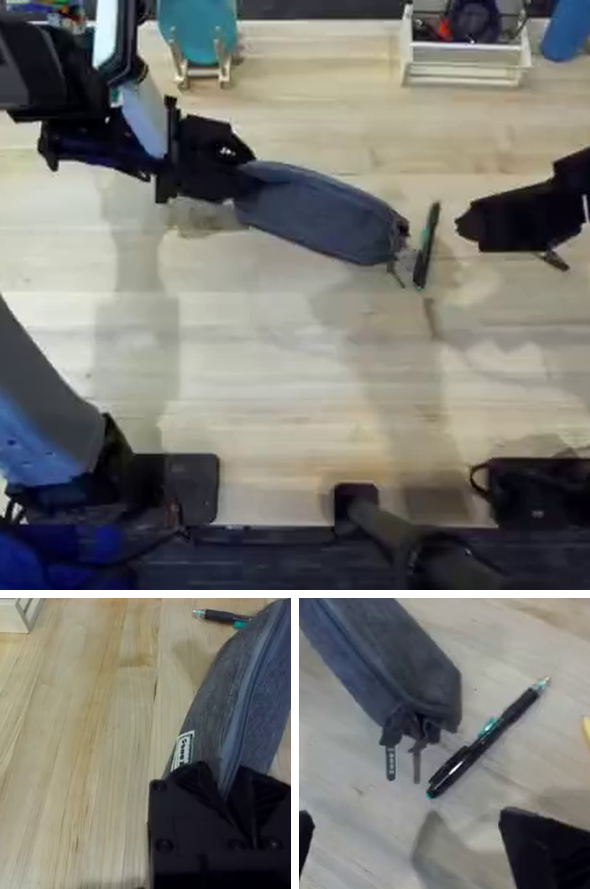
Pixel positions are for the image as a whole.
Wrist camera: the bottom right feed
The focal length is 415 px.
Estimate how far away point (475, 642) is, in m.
0.37
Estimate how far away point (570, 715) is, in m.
0.35
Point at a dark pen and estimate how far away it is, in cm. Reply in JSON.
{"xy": [483, 737], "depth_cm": 35.9}
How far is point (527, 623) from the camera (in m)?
0.36
